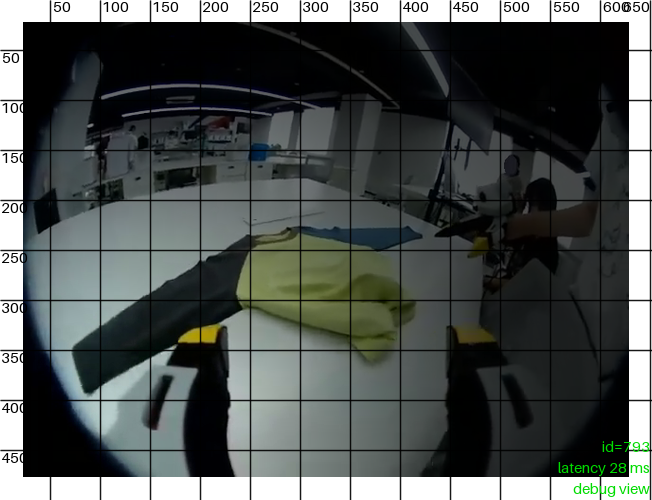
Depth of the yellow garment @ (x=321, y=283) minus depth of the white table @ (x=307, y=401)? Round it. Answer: About 17 centimeters.
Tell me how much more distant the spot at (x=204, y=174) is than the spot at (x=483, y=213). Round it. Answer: The gap is 188 centimeters.
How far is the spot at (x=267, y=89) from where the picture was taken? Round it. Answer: The camera is 405 centimeters from the spot at (x=267, y=89).
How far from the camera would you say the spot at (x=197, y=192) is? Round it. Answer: The spot at (x=197, y=192) sits about 71 centimeters away.
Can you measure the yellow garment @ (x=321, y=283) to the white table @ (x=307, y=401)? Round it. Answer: approx 20 centimeters
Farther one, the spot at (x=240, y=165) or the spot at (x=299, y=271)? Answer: That would be the spot at (x=240, y=165).
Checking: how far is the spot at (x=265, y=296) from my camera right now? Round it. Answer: The depth is 27 centimeters.
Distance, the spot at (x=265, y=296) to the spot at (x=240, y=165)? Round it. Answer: It comes to 241 centimeters.
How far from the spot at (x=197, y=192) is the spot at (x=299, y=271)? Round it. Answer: Around 71 centimeters.
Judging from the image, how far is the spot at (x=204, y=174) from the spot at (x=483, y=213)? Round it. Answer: Straight line: 299 centimeters.
